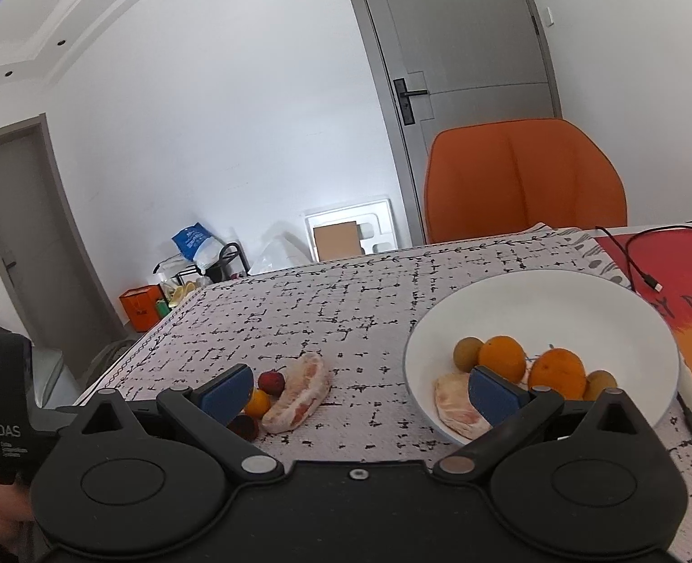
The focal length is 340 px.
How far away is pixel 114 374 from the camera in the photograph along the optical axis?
399 millimetres

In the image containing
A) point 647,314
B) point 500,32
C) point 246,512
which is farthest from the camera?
point 500,32

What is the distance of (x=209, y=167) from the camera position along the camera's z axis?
1.819m

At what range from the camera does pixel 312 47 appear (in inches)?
55.24

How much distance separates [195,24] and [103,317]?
2330 mm

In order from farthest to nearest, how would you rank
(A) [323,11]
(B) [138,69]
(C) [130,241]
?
(C) [130,241] → (B) [138,69] → (A) [323,11]

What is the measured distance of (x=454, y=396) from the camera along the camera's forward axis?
197mm

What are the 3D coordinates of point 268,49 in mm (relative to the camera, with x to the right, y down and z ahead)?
(-418, -1217, 1438)

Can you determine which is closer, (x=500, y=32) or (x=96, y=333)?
(x=500, y=32)

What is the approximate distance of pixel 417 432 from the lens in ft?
0.704

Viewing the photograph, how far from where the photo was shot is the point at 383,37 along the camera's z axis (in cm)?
131.1

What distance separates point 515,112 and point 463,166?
1.062m

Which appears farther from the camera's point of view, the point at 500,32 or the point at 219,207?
the point at 219,207

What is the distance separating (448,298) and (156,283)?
250.3 centimetres

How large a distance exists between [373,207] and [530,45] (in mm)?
1212

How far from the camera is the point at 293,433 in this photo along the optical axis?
0.246 m

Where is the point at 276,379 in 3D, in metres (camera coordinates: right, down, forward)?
(-0.062, 0.086, 0.286)

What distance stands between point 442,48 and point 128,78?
1962mm

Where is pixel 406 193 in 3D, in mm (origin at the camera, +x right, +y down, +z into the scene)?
(303, -447, 1658)

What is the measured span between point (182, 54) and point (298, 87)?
2.667 feet

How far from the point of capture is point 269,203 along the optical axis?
1860mm

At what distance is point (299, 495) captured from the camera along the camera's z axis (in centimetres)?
4.9

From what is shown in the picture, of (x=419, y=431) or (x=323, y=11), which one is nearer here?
(x=419, y=431)
